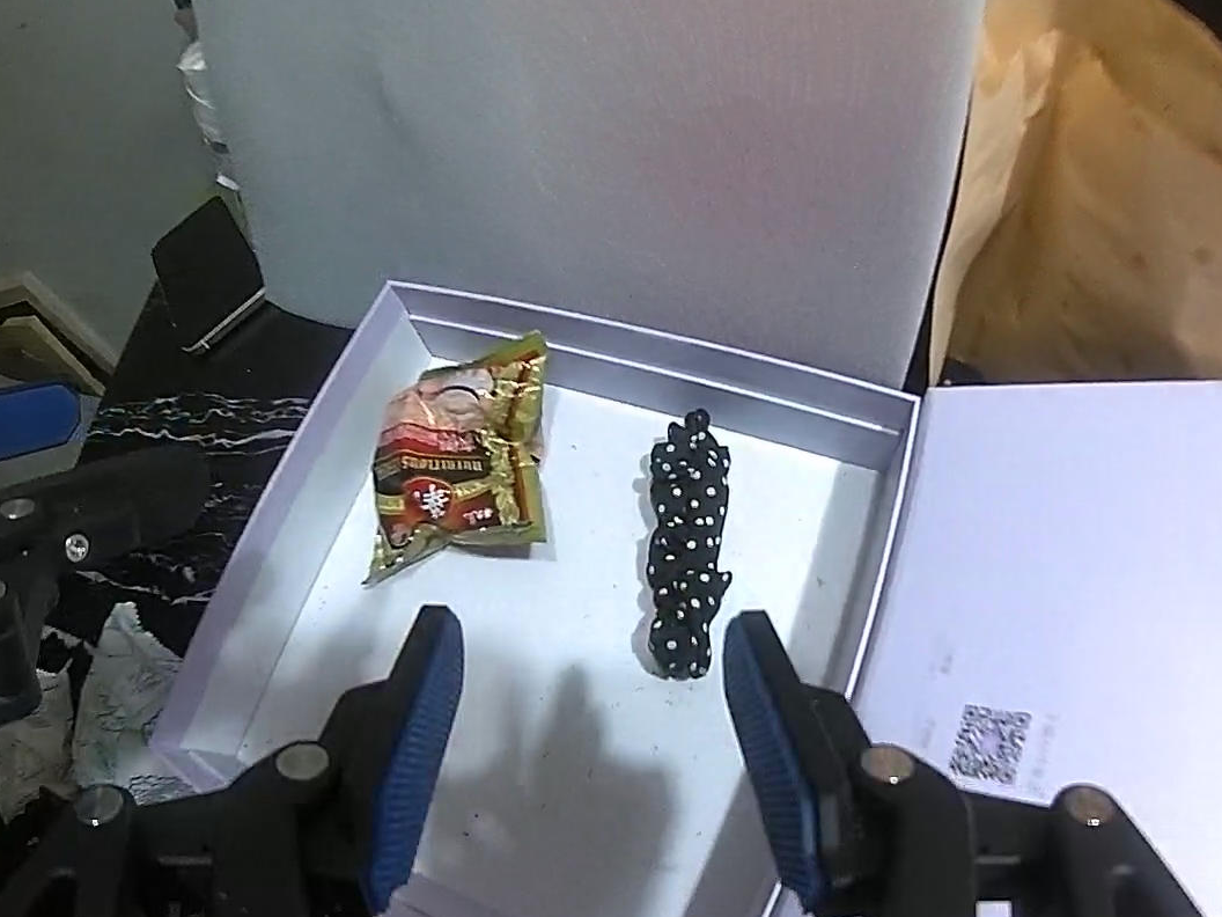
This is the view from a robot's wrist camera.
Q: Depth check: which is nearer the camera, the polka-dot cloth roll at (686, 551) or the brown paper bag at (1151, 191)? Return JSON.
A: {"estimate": "brown paper bag"}
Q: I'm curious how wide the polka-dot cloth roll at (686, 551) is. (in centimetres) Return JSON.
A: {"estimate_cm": 2.7}
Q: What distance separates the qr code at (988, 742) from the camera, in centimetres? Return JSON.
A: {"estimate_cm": 15.2}
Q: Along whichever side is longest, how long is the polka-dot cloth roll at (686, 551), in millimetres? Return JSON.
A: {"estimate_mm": 103}
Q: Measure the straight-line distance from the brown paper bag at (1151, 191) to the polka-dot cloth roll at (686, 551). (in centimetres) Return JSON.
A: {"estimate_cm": 20.0}
